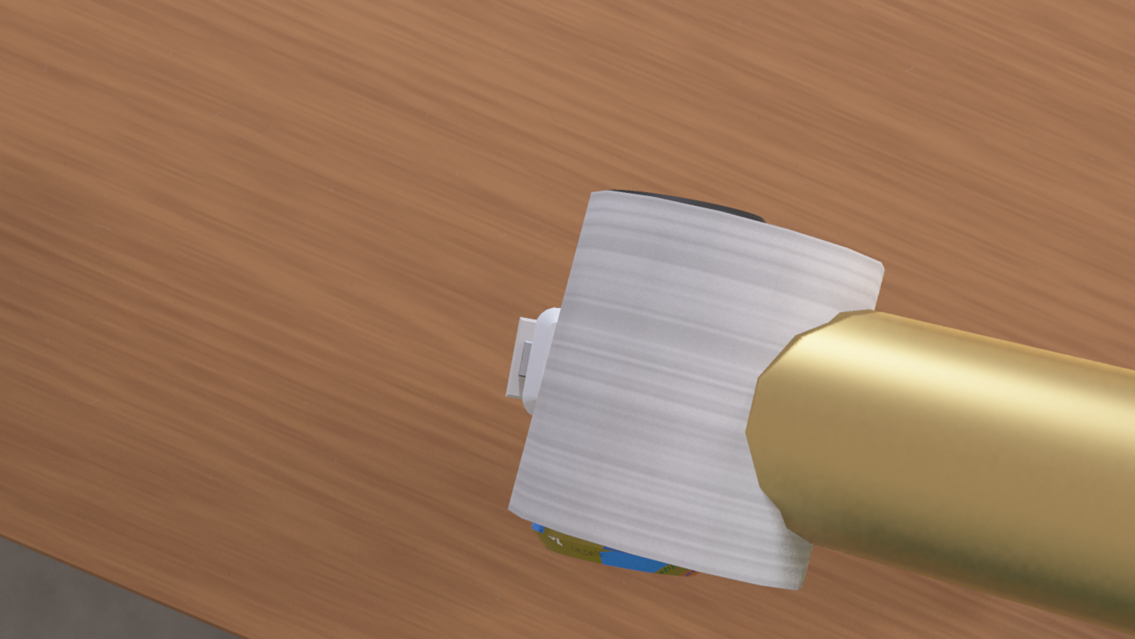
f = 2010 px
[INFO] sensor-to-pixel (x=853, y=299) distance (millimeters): 514
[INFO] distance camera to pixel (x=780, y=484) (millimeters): 500
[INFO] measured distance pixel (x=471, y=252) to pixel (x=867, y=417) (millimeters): 567
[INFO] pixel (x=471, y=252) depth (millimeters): 1038
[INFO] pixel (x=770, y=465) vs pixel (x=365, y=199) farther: pixel (x=365, y=199)
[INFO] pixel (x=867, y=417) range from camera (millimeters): 487
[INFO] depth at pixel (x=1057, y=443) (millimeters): 470
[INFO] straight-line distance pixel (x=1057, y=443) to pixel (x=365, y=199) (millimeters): 616
